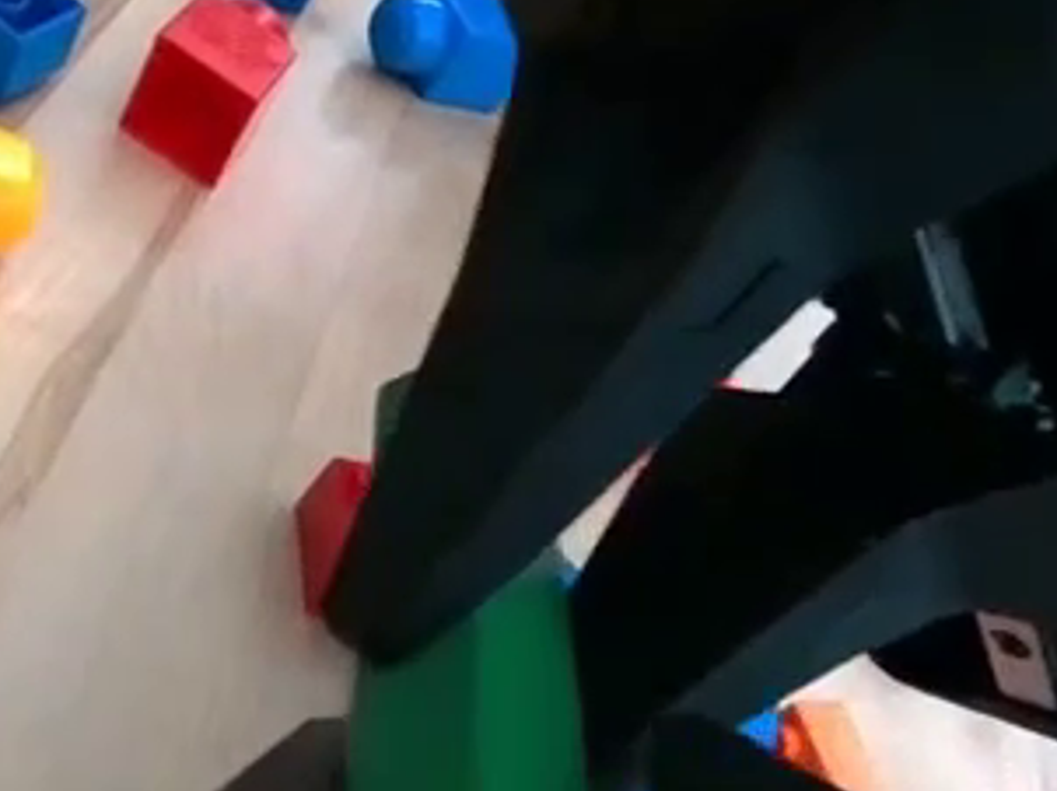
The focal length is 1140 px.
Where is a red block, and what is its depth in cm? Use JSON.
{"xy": [218, 57], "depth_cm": 29.9}
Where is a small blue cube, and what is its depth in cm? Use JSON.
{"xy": [446, 47], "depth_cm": 40.3}
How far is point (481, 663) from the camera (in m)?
0.10
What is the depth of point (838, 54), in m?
0.09
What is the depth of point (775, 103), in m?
0.10
